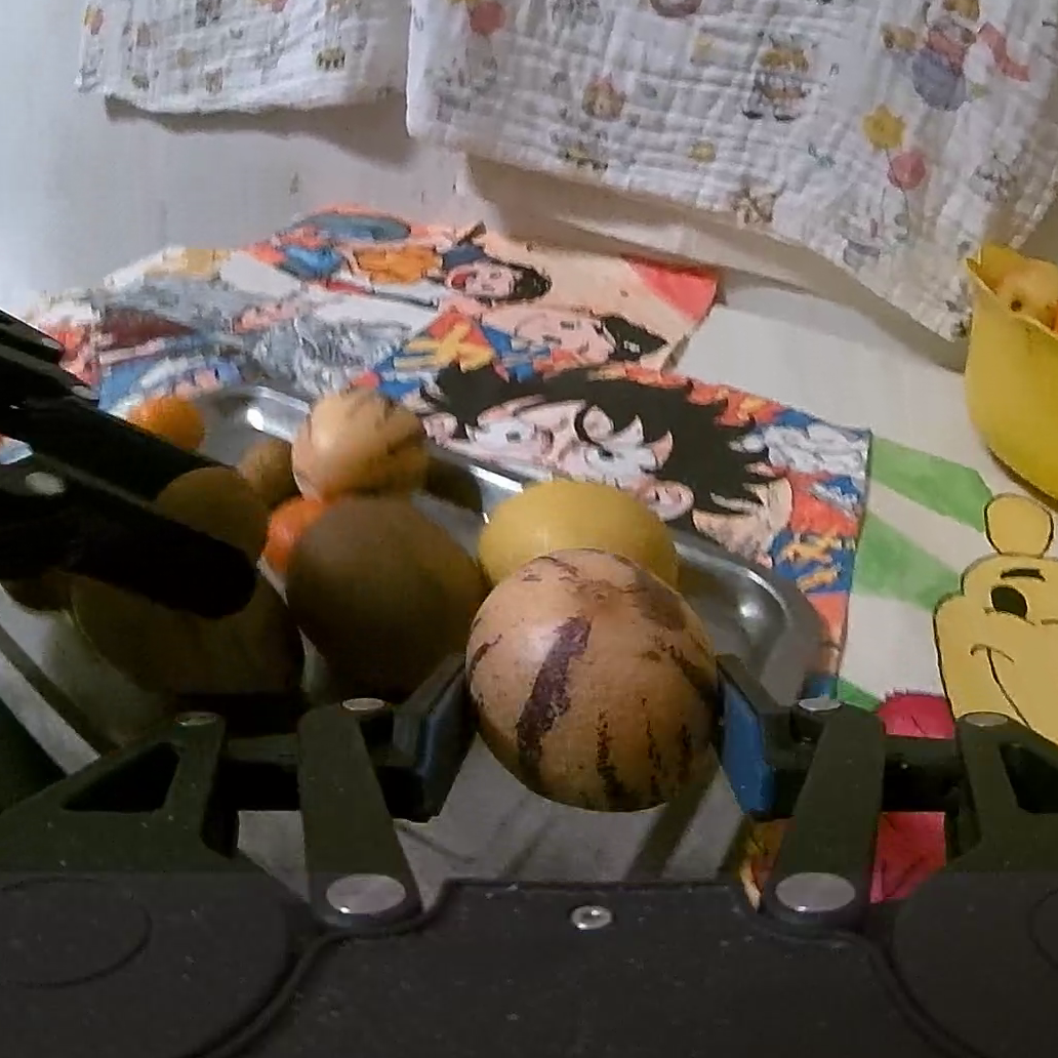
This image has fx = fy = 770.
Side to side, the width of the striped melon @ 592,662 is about 4.2 cm.
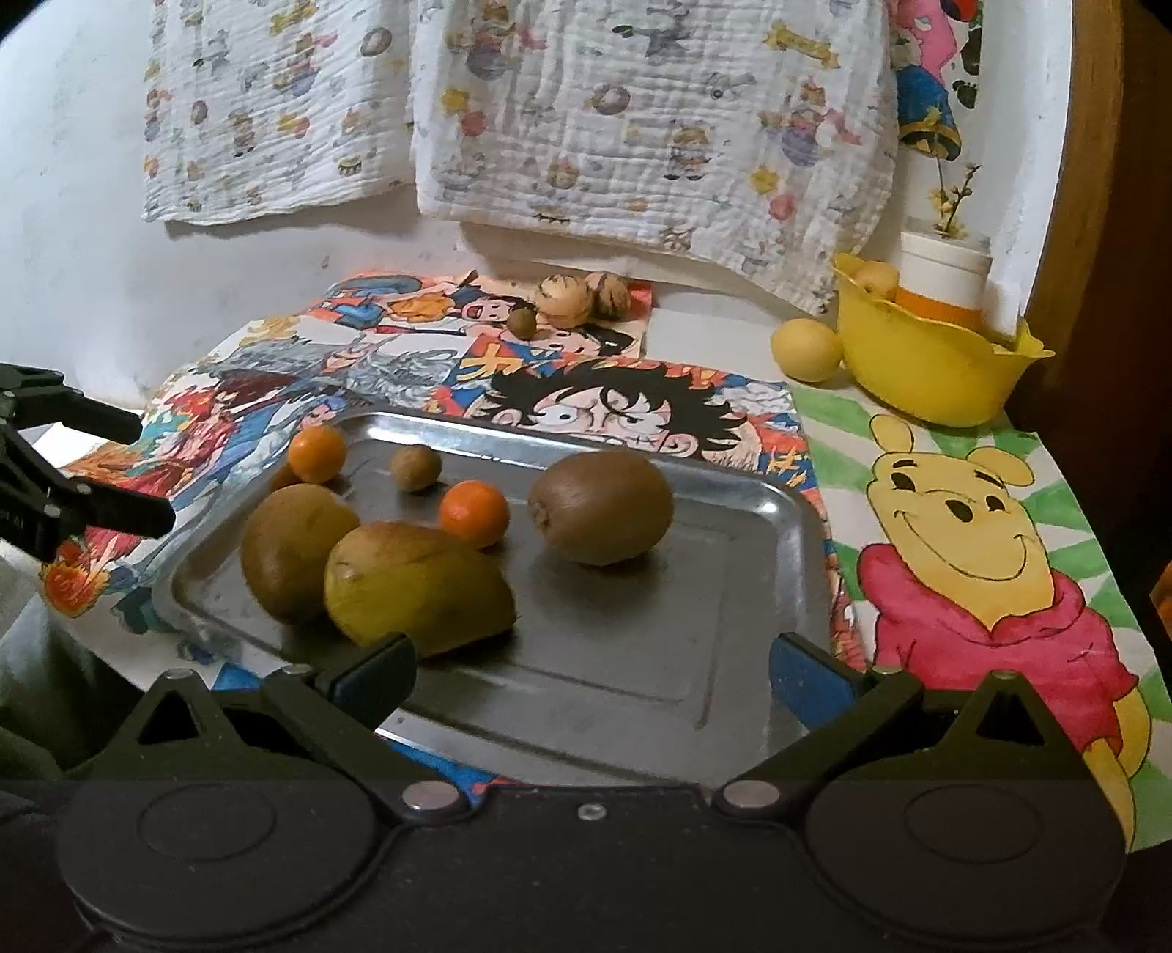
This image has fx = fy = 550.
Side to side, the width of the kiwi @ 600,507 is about 6.0 cm.
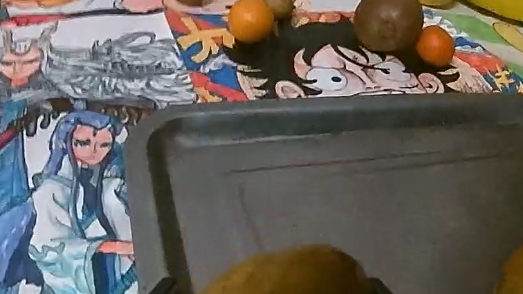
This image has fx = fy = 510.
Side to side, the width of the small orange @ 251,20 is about 3.3 cm.
